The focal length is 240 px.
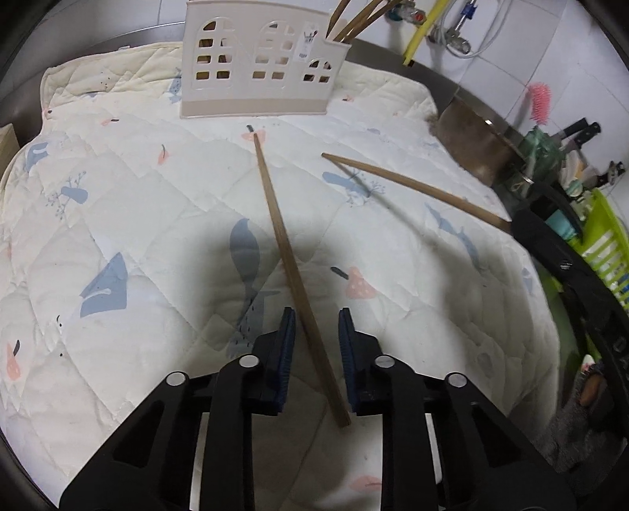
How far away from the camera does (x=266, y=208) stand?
0.170m

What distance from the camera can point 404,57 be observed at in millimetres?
336

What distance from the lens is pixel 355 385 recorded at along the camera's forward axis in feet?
0.229

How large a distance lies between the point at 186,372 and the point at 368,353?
89mm

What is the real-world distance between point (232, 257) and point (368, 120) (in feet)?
0.976

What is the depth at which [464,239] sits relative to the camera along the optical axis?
0.219 meters

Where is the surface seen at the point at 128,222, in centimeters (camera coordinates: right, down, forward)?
(-13.3, -2.2, 13.2)

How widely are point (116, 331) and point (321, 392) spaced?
11.9 cm

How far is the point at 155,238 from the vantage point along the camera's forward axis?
0.437 ft

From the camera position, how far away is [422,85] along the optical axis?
0.393m

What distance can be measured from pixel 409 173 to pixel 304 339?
8.84 inches

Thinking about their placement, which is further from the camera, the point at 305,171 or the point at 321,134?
the point at 321,134

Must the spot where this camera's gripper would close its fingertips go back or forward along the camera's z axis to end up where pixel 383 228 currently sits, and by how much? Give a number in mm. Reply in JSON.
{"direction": "forward", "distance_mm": 61}

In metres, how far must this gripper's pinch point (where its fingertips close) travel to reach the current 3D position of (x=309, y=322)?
0.006

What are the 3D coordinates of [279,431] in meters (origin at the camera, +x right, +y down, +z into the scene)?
(-0.018, 0.087, 0.094)

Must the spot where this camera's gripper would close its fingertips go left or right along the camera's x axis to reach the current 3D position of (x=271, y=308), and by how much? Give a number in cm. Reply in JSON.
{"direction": "left", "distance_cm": 2.5}

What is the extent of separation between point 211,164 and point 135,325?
0.466 ft

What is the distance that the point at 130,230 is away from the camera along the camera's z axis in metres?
0.130

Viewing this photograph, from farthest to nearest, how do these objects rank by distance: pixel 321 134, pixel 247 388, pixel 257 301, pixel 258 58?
pixel 321 134 → pixel 258 58 → pixel 257 301 → pixel 247 388

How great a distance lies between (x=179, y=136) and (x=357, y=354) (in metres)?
0.244

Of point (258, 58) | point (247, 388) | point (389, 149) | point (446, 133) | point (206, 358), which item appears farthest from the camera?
point (446, 133)

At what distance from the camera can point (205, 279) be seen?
0.129 metres

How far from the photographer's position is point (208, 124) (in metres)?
0.215

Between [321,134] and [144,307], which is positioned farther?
[321,134]

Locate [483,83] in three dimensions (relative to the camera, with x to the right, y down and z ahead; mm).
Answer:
(399, -409, 366)

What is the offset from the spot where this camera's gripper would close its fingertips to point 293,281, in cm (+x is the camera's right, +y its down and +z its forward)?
(-1.4, -1.8, 1.2)
